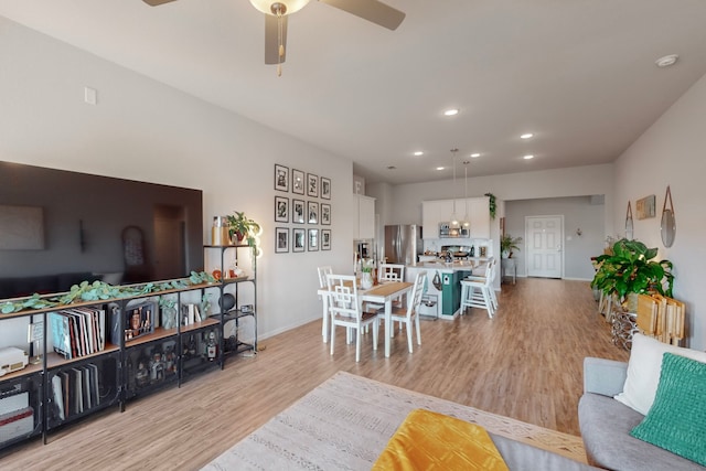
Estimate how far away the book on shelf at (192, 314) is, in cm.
312.1
